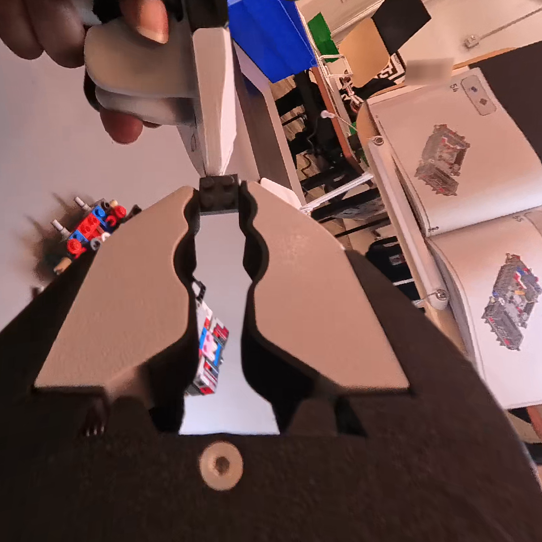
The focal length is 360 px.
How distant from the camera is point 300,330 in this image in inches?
3.07

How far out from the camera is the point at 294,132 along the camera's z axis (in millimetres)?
3534

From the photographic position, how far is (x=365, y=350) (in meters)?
0.08

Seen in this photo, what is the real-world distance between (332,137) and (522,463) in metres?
1.93

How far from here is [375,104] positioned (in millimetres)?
462

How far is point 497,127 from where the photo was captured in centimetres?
42.2

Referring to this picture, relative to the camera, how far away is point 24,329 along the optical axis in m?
0.07

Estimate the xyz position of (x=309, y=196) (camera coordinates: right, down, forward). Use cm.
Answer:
(37.5, -82.2, 380.4)

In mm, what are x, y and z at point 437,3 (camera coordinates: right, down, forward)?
(2107, -3456, 4436)

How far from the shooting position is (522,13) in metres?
4.10

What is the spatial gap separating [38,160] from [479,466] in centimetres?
22.1

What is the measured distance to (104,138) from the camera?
0.770ft

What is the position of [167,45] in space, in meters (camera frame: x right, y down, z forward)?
(-0.041, -0.089, 0.125)

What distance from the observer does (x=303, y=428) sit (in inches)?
2.47

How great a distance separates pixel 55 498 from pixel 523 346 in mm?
450
